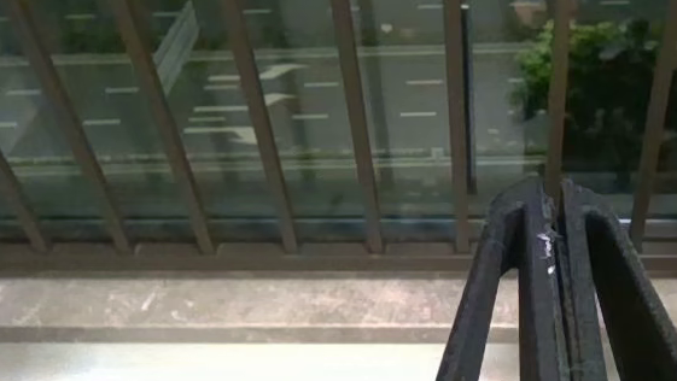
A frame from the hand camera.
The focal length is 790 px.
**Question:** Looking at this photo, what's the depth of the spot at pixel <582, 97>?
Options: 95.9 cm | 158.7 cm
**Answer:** 95.9 cm

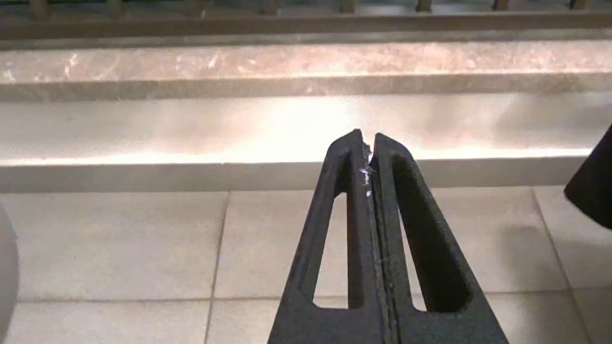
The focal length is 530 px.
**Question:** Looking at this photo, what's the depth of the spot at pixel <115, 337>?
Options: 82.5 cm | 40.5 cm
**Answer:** 82.5 cm

